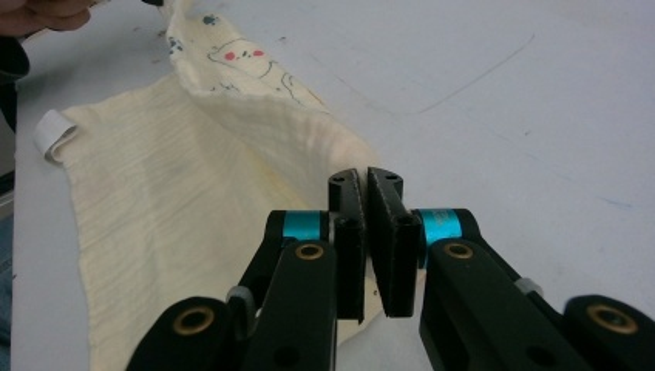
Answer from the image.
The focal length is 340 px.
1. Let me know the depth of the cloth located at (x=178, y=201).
about 22.2 cm
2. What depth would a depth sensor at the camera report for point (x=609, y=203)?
about 16.4 cm
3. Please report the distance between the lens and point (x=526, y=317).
about 5.1 cm
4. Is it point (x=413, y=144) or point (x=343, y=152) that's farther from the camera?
point (x=413, y=144)
